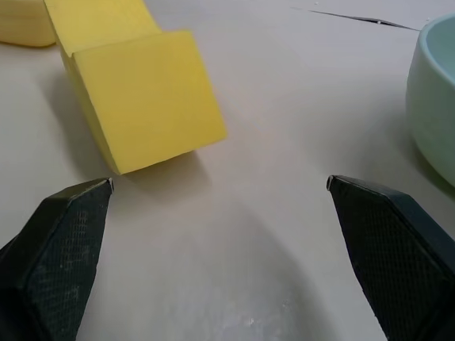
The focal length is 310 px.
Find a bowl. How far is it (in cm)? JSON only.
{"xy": [442, 93], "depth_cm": 12.3}
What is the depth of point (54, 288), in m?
0.06
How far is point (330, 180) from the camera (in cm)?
10.5
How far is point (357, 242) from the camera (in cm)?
8.4
